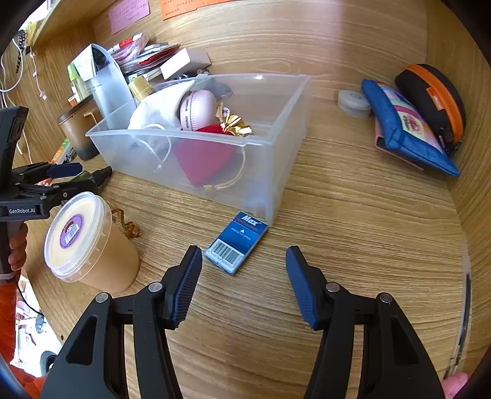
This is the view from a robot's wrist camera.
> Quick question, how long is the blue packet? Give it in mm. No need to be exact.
47 millimetres
